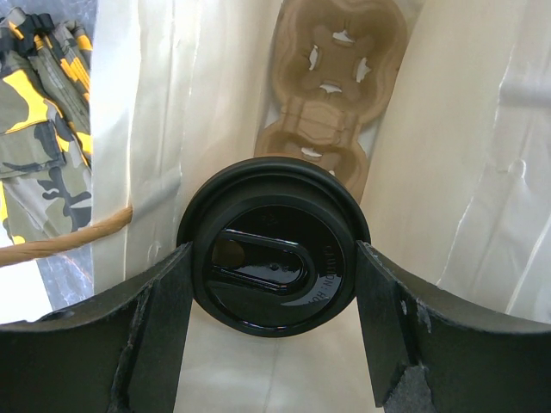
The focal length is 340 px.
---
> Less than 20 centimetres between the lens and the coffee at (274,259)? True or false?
True
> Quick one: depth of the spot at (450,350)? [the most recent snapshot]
6.2 centimetres
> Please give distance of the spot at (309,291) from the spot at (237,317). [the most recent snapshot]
3.5 centimetres
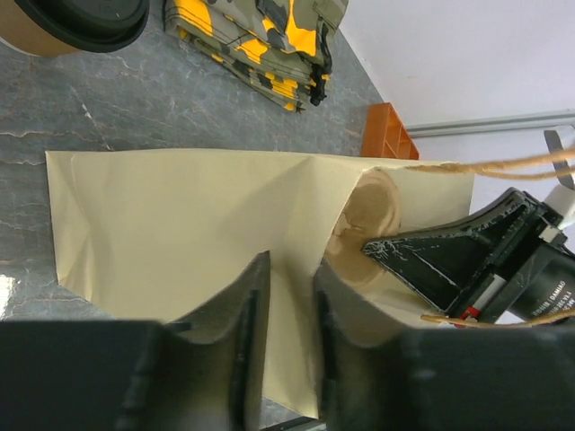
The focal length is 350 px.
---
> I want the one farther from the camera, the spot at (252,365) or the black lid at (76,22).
The black lid at (76,22)
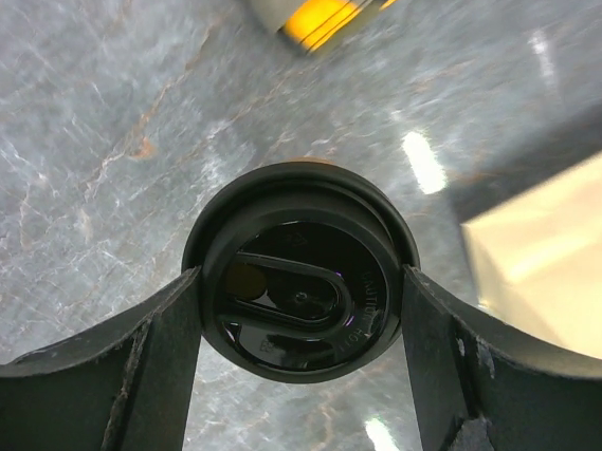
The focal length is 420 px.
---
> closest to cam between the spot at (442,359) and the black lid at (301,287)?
The spot at (442,359)
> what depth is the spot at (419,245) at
34.2 centimetres
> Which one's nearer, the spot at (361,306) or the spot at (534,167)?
The spot at (361,306)
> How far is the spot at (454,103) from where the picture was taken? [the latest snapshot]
31.8 centimetres
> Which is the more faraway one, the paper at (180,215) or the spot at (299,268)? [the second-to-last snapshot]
The paper at (180,215)
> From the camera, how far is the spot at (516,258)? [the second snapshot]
23.6 centimetres
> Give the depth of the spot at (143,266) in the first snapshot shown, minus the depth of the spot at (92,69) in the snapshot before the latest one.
-17.4 centimetres
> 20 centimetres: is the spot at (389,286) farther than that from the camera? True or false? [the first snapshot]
False
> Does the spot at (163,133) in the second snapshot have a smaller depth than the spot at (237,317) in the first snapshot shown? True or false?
False
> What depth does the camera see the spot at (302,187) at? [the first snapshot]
14.0 centimetres
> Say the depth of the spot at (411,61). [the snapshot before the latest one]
72.8 centimetres
